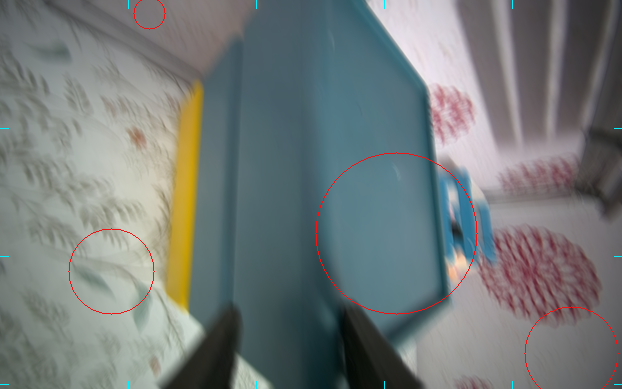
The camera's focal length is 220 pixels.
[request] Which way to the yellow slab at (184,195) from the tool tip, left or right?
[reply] left
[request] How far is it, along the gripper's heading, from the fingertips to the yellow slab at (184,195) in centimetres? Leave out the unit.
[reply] 12.3
